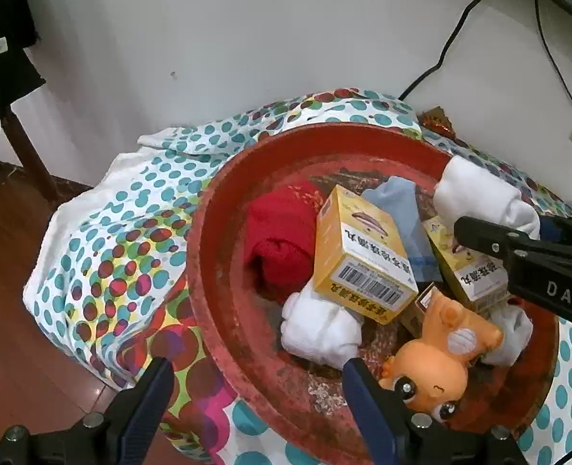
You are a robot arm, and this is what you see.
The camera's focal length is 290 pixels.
Prompt: Is it the case that the orange toy near (x=439, y=357) is closer to the camera than the point at (x=349, y=49)? (Y/N)
Response: Y

Prompt: What distance is the held sock near (x=484, y=197) from the camera at (inches)? A rough figure will do. Reply in plain English.
Response: The camera is 6 inches from the held sock near (x=484, y=197).

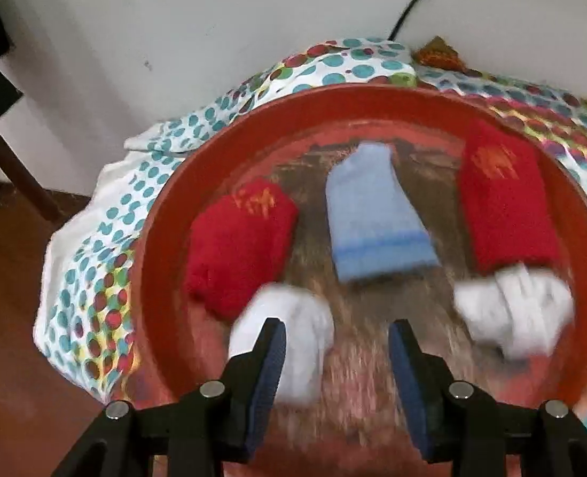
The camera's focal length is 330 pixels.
Prompt: Is it the case that the point at (x=580, y=200) is closer to the camera than the point at (x=143, y=80)? (Y/N)
Response: Y

Prompt: What distance is the point at (x=522, y=142) from the camera at (inches)? A rough figure will do. Reply in plain English.
Response: The camera is 7 inches from the point at (x=522, y=142).

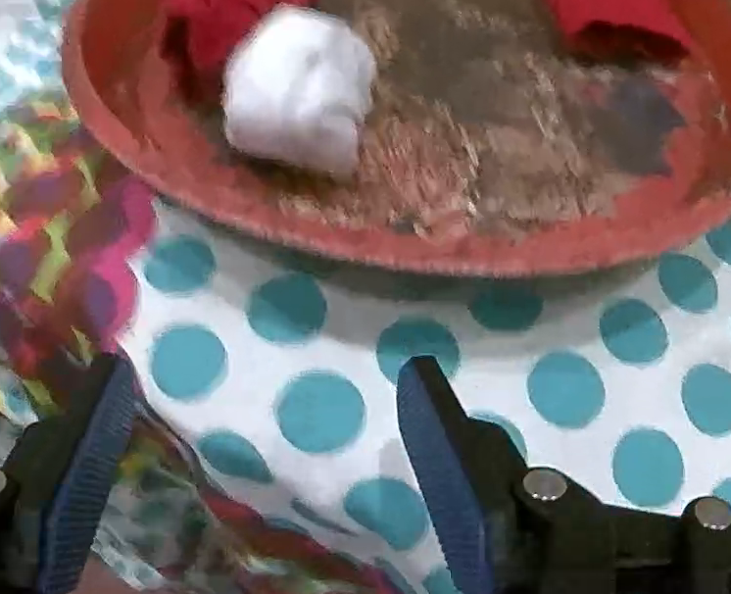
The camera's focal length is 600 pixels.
Prompt: Is it the case that the point at (x=320, y=278) is closer to the camera than the point at (x=674, y=450)? (Y/N)
Response: N

Prompt: What distance is the rolled white cloth near (x=299, y=92) from the camera at (inches)? A rough figure will do. Reply in plain English.
Response: The camera is 7 inches from the rolled white cloth near (x=299, y=92).

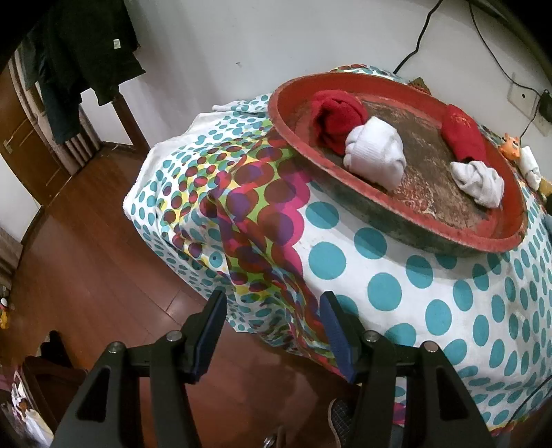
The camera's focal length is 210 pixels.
Prompt: Is it the case that the round red tray near (x=396, y=224) is closer to the camera than the point at (x=428, y=326)? (Y/N)
Response: N

Prompt: What distance is the point at (x=249, y=282) from the camera at (inches)? A rough figure will do. Reply in plain English.
Response: The camera is 9 inches from the point at (x=249, y=282).

